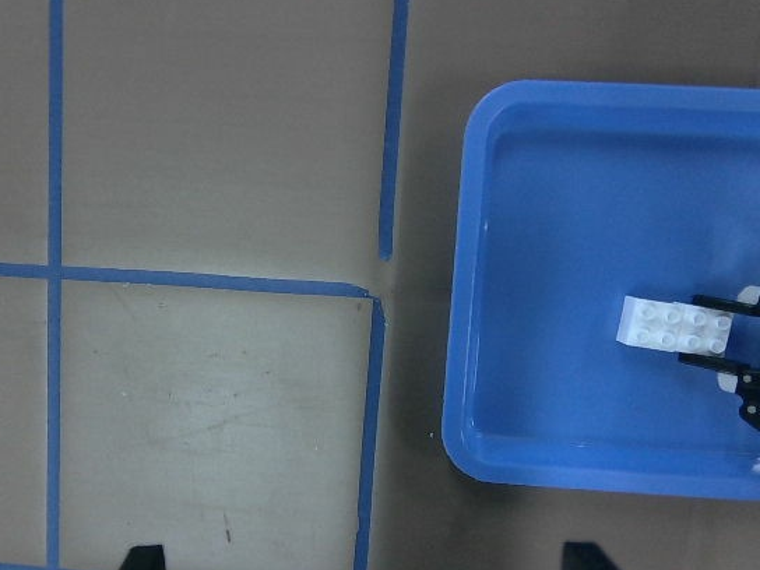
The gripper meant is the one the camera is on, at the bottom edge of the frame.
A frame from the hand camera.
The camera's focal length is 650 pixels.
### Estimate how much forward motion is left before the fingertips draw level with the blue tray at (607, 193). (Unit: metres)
0.30 m

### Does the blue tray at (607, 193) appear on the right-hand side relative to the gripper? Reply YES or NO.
YES

